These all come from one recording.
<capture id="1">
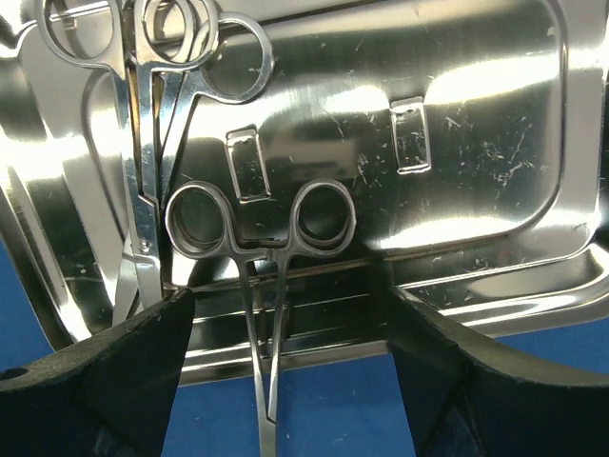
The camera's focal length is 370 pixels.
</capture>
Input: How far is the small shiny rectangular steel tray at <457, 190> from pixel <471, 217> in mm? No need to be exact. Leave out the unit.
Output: 12
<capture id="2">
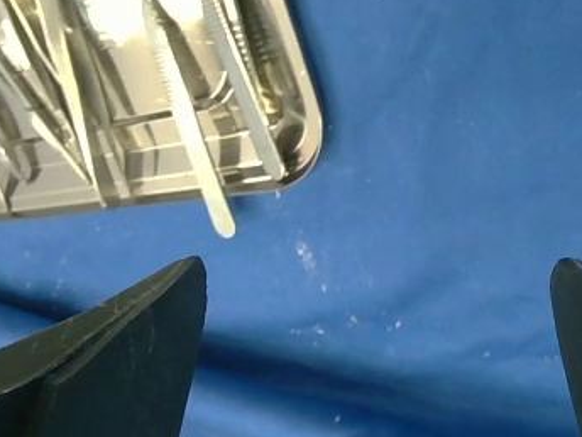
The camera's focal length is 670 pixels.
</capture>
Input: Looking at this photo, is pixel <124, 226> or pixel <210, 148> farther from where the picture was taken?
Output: pixel <124, 226>
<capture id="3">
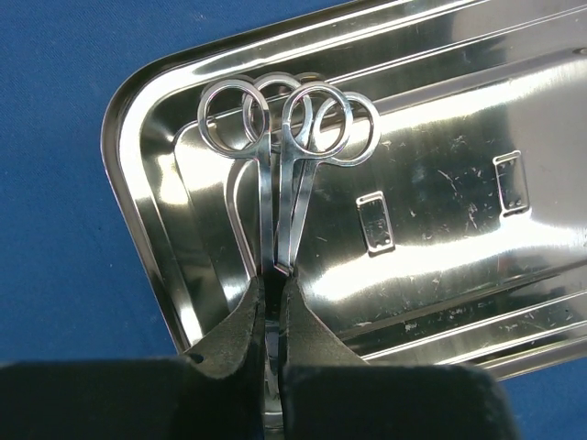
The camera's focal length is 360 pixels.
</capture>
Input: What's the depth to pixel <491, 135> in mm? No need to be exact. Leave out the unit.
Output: 144
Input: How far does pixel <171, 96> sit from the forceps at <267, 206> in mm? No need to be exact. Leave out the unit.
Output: 55
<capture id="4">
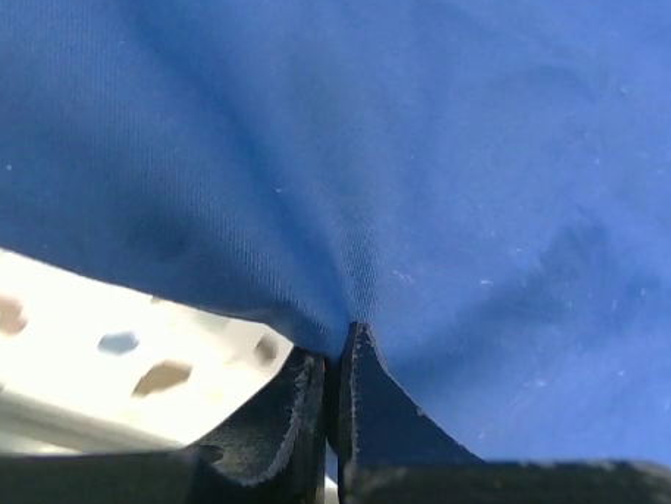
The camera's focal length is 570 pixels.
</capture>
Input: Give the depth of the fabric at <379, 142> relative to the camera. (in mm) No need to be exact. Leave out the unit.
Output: 207
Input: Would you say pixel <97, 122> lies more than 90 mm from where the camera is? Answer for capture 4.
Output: Yes
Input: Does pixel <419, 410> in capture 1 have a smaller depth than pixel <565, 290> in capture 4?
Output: Yes
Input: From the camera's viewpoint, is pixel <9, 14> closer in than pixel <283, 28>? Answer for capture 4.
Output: Yes
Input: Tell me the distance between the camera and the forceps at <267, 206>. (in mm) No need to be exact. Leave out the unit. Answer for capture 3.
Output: 133
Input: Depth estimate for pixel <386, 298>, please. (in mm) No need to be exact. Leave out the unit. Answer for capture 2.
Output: 294
